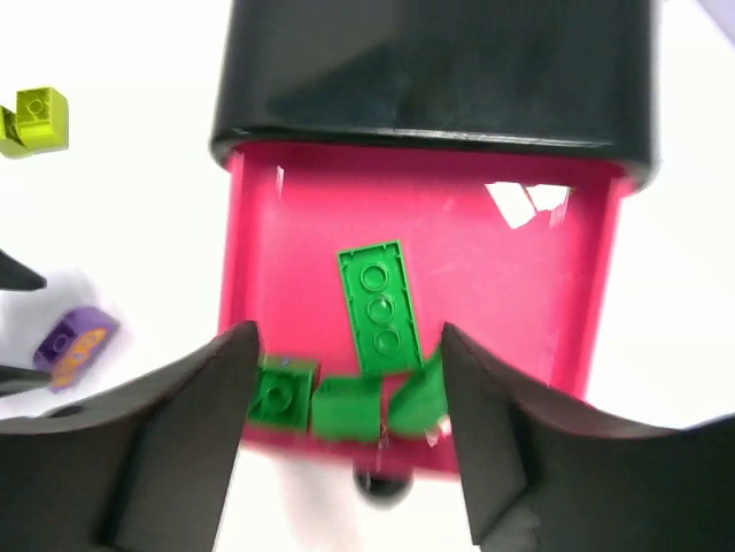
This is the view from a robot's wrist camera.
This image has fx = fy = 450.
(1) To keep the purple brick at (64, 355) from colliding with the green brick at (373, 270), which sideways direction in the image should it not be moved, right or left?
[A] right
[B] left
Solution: [A]
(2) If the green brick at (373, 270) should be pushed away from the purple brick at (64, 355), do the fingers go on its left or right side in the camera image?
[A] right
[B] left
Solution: [B]
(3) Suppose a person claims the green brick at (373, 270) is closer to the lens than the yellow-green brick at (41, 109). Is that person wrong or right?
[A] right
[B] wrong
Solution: [A]
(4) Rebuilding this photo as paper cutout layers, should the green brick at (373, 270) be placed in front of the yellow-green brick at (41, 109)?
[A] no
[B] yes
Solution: [B]
